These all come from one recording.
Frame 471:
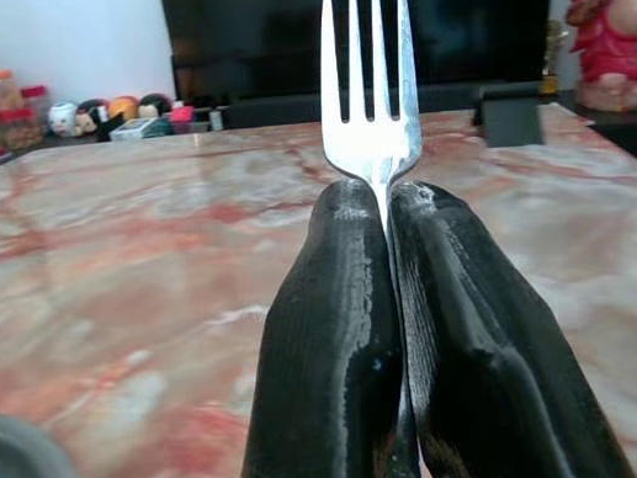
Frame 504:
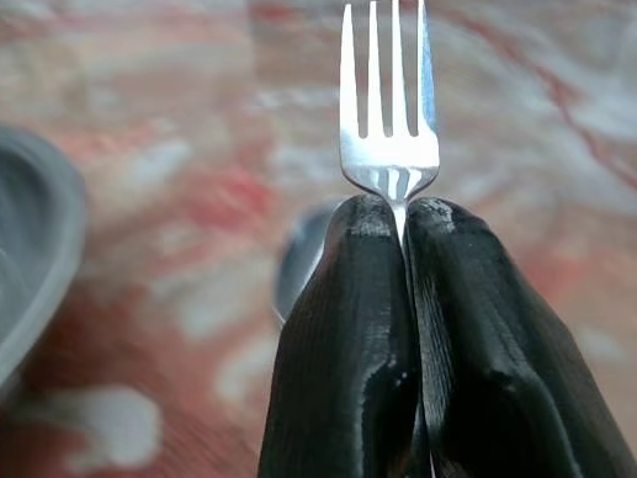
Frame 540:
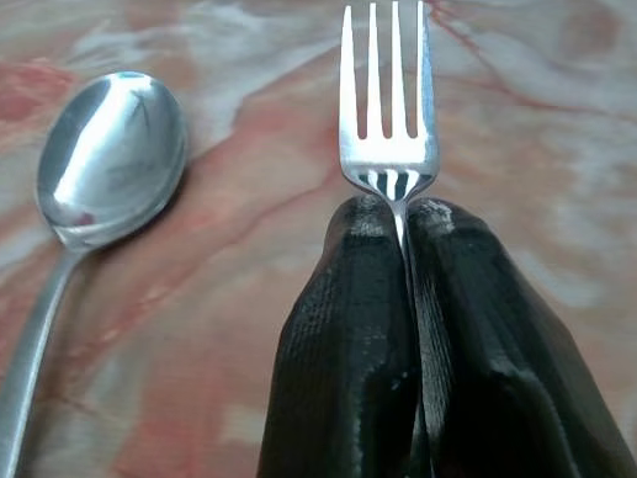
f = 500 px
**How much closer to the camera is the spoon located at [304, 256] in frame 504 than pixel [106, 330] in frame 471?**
143 mm

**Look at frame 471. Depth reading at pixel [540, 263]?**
336 mm

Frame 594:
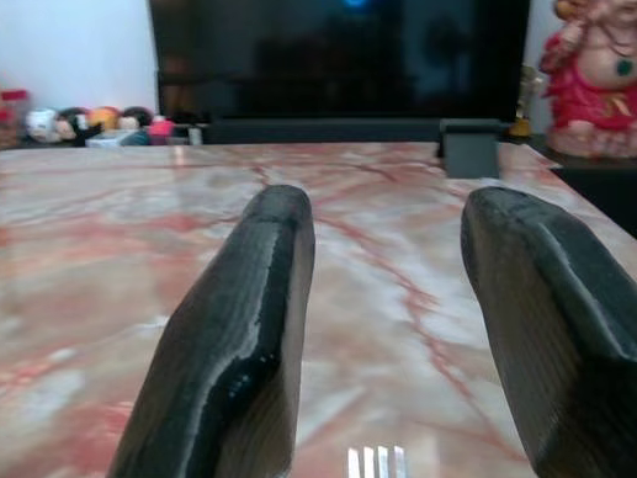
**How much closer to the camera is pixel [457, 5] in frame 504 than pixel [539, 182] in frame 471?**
61 mm

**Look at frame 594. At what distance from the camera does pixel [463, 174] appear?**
598 mm

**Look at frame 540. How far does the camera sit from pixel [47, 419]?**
99 mm

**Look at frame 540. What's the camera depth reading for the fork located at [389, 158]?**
132 mm

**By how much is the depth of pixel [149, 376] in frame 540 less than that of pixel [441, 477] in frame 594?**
98 mm

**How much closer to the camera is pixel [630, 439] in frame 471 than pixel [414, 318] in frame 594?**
106 mm

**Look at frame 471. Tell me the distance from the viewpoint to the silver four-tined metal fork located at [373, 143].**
113 mm

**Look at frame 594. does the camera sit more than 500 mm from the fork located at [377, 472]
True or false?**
false

